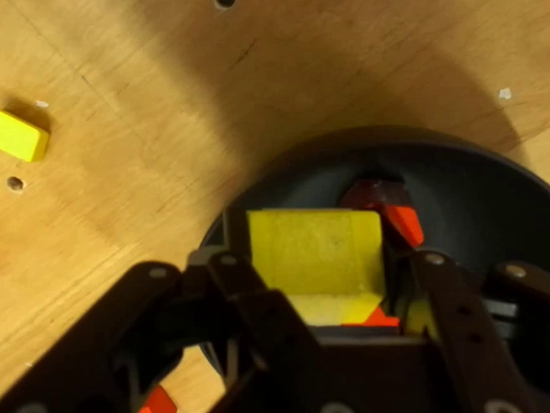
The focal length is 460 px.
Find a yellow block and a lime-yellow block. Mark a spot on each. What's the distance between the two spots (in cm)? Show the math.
Yellow block: at (317, 245), depth: about 14.4 cm
Lime-yellow block: at (9, 133), depth: about 23.0 cm
Gap across the image: about 14.5 cm
Depth gap = 23.0 - 14.4 = 8.6 cm
Total distance = sqrt(gap across the image^2 + depth gap^2) = sqrt(14.5^2 + 8.6^2) = 16.9 cm
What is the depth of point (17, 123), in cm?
22.7
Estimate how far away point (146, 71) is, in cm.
22.8
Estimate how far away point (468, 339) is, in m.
0.088
